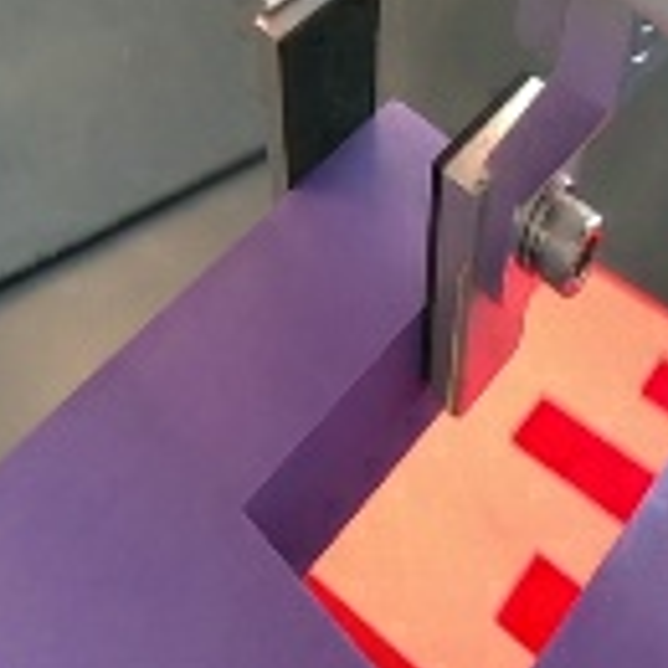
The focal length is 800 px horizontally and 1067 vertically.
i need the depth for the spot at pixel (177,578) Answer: Depth: 6.1 in.
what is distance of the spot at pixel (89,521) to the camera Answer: Around 6.3 in.
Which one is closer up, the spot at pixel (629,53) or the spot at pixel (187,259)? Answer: The spot at pixel (629,53) is the nearer one.
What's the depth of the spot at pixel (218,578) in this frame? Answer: The spot at pixel (218,578) sits about 6.1 in away.
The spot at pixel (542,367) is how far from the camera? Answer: Depth: 13.9 in.
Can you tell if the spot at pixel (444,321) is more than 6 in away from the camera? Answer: yes
